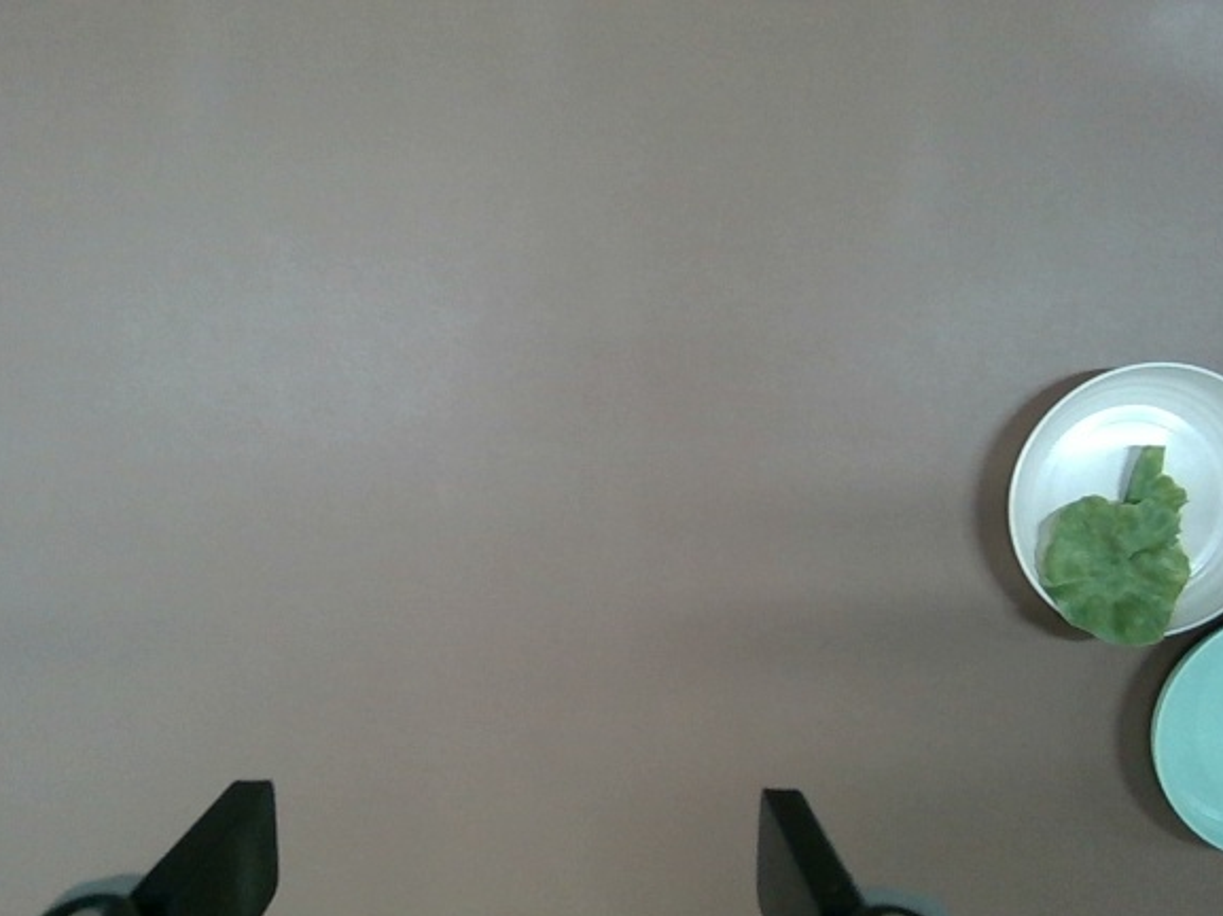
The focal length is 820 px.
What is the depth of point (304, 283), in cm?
60.2
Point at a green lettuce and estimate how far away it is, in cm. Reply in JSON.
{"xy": [1111, 567], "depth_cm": 59.4}
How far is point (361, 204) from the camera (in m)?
0.594
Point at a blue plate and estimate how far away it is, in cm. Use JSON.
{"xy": [1196, 721], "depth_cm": 61.4}
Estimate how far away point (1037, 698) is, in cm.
62.7
